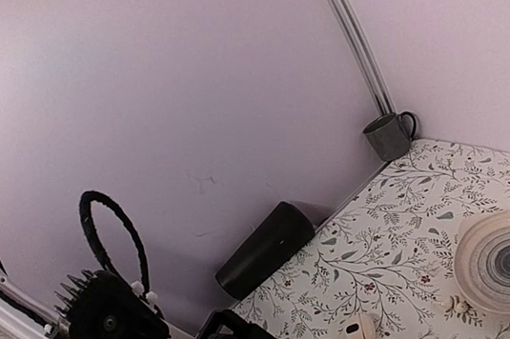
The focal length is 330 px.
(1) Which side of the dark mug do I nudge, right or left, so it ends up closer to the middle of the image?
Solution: Right.
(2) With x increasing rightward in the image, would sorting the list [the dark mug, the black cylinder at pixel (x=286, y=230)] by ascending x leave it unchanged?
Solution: No.
